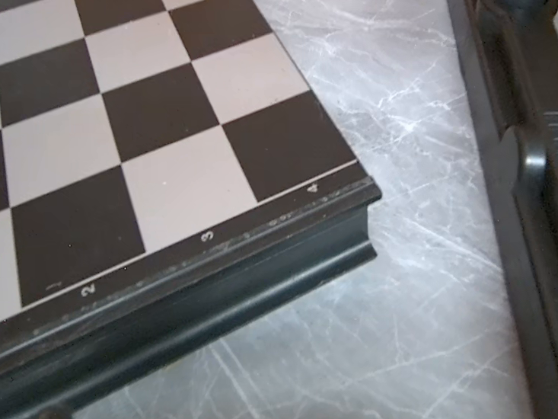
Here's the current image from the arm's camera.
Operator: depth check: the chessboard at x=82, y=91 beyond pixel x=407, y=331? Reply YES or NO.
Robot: YES
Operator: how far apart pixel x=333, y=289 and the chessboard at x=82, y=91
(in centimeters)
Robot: 11.7 centimeters
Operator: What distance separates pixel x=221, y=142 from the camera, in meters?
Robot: 0.178 meters
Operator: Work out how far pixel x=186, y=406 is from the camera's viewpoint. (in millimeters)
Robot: 168 millimeters
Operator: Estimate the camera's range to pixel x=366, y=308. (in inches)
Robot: 7.0 inches
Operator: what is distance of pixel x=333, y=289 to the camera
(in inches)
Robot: 7.2 inches
